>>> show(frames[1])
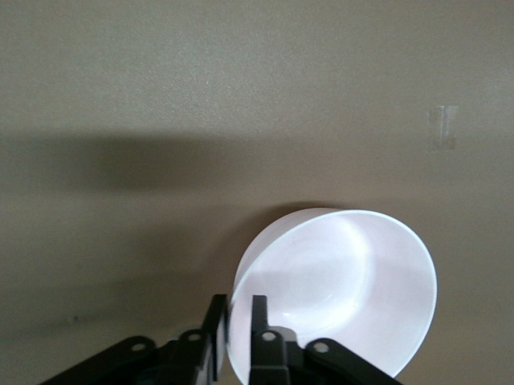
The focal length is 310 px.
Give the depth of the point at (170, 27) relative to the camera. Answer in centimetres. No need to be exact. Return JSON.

{"estimate_cm": 15}

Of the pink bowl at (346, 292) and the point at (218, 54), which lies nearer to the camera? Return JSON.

{"estimate": "point at (218, 54)"}

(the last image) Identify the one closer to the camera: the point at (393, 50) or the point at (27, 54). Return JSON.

{"estimate": "point at (27, 54)"}

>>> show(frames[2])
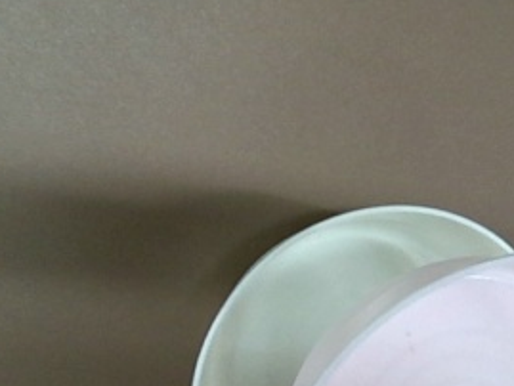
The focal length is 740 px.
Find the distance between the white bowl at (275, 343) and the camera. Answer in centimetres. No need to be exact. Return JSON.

{"estimate_cm": 25}

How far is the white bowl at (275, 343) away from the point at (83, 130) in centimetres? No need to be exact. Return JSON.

{"estimate_cm": 9}

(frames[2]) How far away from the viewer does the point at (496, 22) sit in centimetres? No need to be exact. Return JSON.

{"estimate_cm": 26}

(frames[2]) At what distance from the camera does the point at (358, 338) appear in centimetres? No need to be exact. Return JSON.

{"estimate_cm": 15}

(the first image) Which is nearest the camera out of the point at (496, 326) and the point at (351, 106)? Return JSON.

{"estimate": "point at (351, 106)"}

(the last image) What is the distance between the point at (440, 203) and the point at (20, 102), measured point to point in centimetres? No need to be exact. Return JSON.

{"estimate_cm": 14}

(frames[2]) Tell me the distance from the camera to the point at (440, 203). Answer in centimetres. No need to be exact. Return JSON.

{"estimate_cm": 26}

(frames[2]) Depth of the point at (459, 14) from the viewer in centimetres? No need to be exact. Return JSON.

{"estimate_cm": 26}

